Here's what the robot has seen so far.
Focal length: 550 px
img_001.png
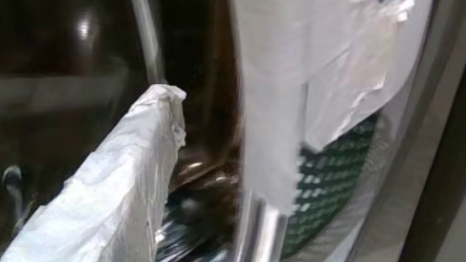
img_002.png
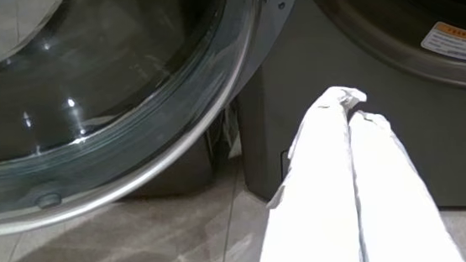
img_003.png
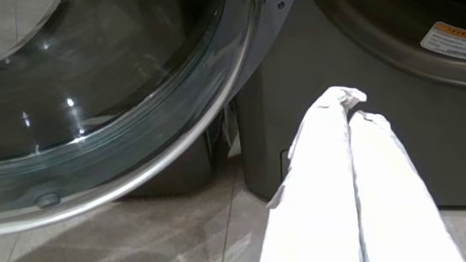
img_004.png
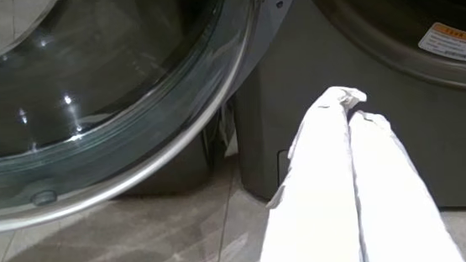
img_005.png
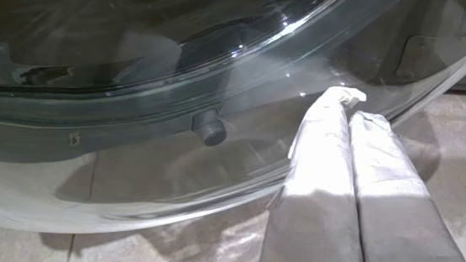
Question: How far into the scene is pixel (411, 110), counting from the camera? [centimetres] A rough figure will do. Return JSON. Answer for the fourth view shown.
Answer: {"estimate_cm": 69}

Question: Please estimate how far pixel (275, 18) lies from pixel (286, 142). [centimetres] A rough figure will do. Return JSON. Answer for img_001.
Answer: {"estimate_cm": 3}

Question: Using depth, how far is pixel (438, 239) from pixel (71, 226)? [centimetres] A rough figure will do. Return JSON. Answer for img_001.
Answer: {"estimate_cm": 30}

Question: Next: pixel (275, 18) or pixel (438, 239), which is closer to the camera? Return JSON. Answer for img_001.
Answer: {"estimate": "pixel (275, 18)"}

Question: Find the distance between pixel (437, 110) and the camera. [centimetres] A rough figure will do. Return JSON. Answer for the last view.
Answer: {"estimate_cm": 77}

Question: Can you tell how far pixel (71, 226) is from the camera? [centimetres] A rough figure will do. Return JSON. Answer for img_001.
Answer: {"estimate_cm": 9}

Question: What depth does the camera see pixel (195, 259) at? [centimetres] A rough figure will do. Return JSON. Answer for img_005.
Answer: {"estimate_cm": 72}

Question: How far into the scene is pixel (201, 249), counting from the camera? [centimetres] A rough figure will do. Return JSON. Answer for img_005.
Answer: {"estimate_cm": 72}

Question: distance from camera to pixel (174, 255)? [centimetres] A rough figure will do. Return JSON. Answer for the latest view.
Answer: {"estimate_cm": 72}

